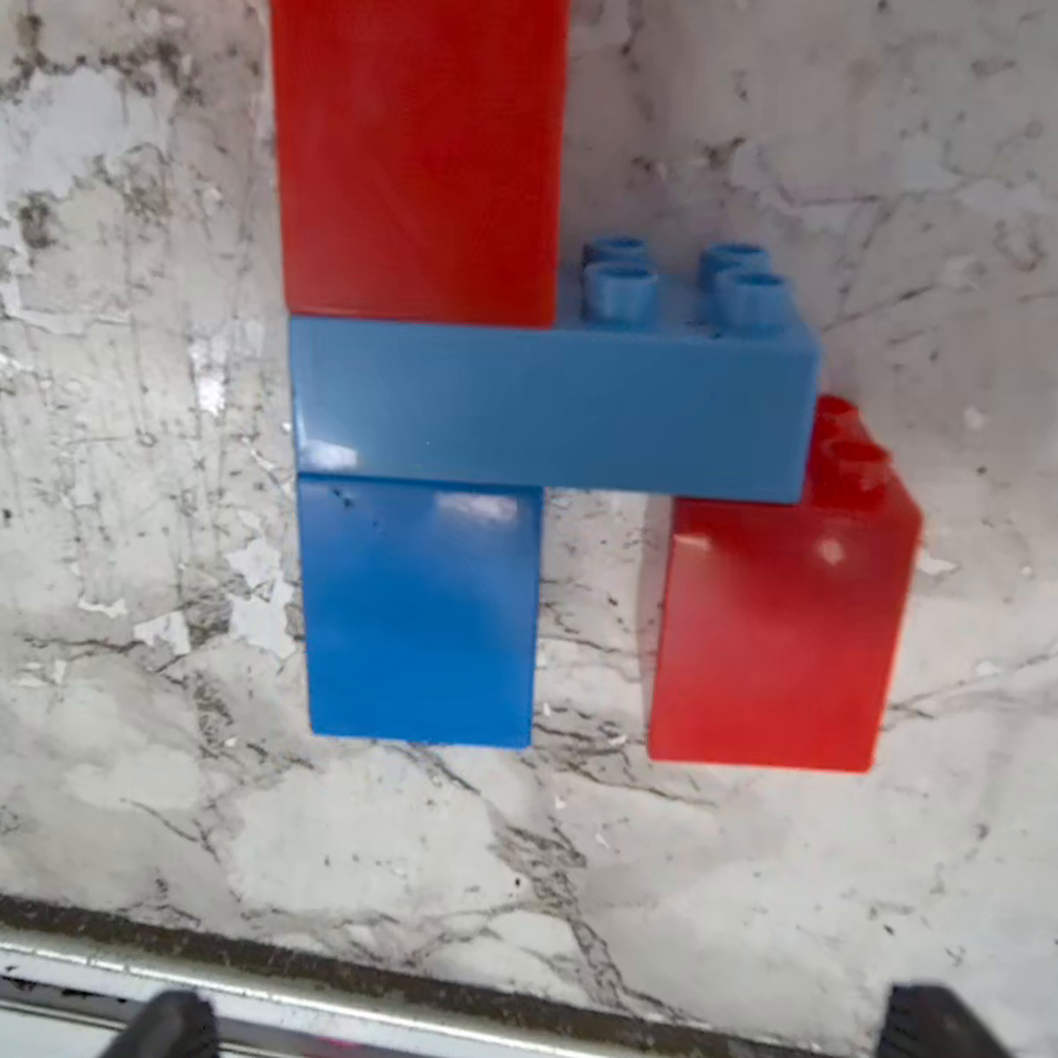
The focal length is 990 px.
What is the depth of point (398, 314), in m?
0.108
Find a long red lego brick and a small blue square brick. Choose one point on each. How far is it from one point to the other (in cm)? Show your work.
Long red lego brick: at (786, 581), depth ≈ 12.8 cm
Small blue square brick: at (413, 556), depth ≈ 12.0 cm
Offset in the image plane ≈ 4.7 cm
Depth offset = 12.8 - 12.0 = 0.8 cm
Straight-line distance = √(offset in the image plane² + depth offset²) = √(4.7² + 0.8²) = 4.8 cm
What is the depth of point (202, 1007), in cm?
10.1
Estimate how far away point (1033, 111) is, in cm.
13.3
